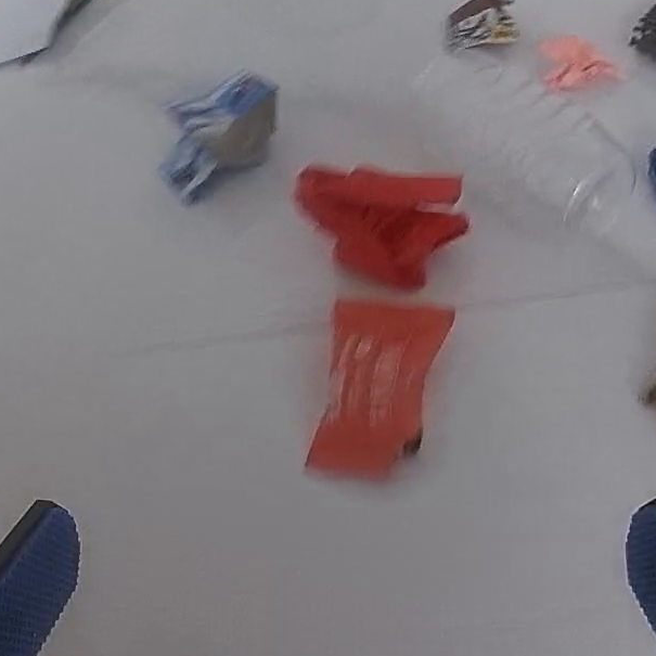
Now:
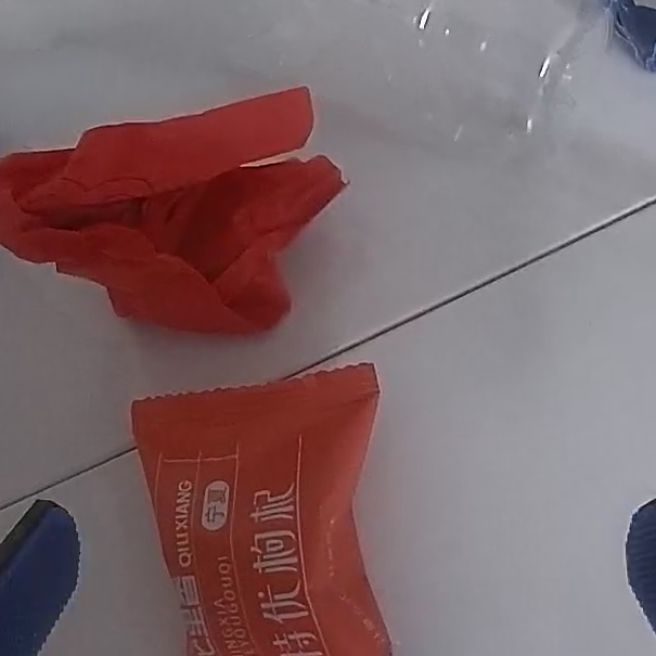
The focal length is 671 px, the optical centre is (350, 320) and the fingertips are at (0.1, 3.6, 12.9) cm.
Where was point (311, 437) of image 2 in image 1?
[416, 330]
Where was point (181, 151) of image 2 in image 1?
[393, 189]
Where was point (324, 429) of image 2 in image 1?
[423, 328]
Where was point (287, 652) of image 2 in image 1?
[373, 416]
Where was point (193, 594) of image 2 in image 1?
[339, 381]
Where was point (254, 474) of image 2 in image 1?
[385, 339]
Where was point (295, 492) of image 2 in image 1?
[401, 352]
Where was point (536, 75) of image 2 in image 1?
[569, 199]
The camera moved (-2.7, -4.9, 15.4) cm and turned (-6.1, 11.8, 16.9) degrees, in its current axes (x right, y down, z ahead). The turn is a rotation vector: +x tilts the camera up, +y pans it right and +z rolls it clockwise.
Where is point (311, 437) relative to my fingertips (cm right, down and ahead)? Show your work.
Match in image 1: (416, 330)
Lens distortion: small
Corrected for the turn = (416, 330) rotated by (6.1, -11.8, -16.9) degrees = (269, 260)
Shift in y = 260 - 437 = -177 px
Pixels from centre = 260 - 320 = -60 px
Depth = (focal length * move down - pixels from centre * move ahead) / shift = (671 * (-4.9) - (-60) * 15.4) / (-177) = (-3287.9 - (-924)) / (-177) = -2363.9 / (-177) = 13.4 cm
Right of the camera = (x - centre x) * depth / focal length = (311 - 350) * 13.4 / 671 = -0.8 cm
Down from the camera = (y - centre y) * depth / focal length = (437 - 320) * 13.4 / 671 = 2.3 cm
From the fingertips = (right, down, depth) - fingertips = (-0.8, 2.3, 13.4) - (0.1, 3.6, 12.9) = (-0.9, -1.3, 0.5) cm
Is that point where the fingertips would close? maybe
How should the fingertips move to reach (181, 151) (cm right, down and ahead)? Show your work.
Match in image 1: (393, 189)
Lens distortion: too large to triangulate
Depth by eye ~ 13.5 cm
Right of the camera ~ -3.5 cm
Down from the camera ~ -3.6 cm
From the fingertips = (right, down, depth) - fingertips = (-3.5, -3.6, 13.5) - (0.1, 3.6, 12.9) = (-3.6, -7.2, 0.6) cm
Is that point where the fingertips would close? no
